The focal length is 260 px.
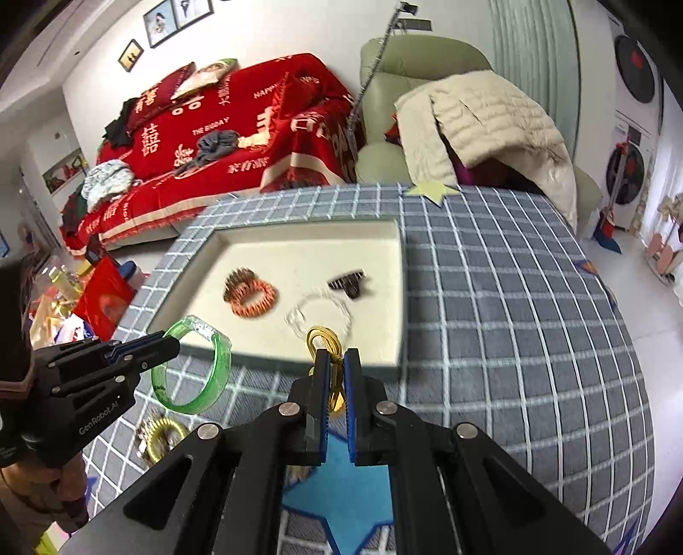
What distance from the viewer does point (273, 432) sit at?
6.6 centimetres

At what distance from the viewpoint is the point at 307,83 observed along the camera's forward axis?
1043 millimetres

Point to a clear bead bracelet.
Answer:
(318, 312)

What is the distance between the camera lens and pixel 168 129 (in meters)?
1.379

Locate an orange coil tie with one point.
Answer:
(252, 297)

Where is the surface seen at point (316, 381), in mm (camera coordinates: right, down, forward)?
(-6, 33, 92)

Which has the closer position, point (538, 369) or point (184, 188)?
point (538, 369)

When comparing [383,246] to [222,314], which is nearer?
[222,314]

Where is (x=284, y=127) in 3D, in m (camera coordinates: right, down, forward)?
(-0.189, -0.623, 0.840)

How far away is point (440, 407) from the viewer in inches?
7.65

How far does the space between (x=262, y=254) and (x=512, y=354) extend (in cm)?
34.3

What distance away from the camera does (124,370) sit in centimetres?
12.2

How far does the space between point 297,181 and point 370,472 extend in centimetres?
95.0

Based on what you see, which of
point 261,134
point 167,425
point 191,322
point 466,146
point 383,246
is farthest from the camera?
point 261,134

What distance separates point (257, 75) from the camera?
1153 millimetres

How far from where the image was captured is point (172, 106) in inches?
50.30

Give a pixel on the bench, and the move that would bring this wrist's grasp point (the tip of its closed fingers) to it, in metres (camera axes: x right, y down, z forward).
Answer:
(491,325), offset (0.162, -0.002, 0.107)

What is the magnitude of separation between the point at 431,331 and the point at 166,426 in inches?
11.44

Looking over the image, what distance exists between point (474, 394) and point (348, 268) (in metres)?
0.204

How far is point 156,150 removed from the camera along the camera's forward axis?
1471 mm

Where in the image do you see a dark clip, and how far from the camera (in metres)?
(348, 284), 0.285 metres
